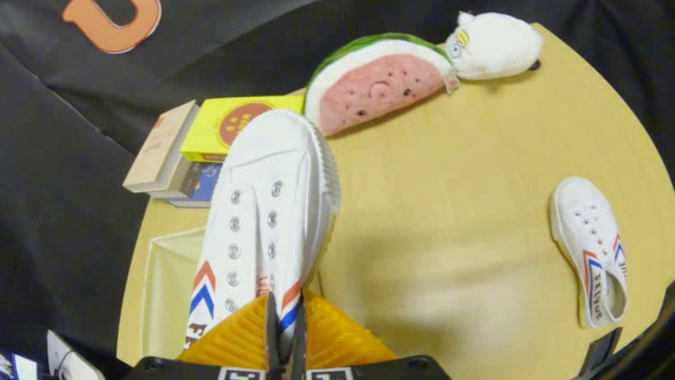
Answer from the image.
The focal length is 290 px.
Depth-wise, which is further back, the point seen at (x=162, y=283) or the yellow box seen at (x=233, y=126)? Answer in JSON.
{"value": "yellow box"}
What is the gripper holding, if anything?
It is holding a white canvas sneaker with red and blue stripes.
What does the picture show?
A gripper with orange fingers is at a light wooden table with white sneakers, plush toys, a pale box and a stack of books or boxes.
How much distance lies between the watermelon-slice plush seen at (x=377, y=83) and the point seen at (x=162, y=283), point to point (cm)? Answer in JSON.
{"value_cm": 49.2}
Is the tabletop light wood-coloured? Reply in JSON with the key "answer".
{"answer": "yes"}
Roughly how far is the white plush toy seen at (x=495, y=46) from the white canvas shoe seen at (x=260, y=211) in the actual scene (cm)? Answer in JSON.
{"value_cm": 50.3}
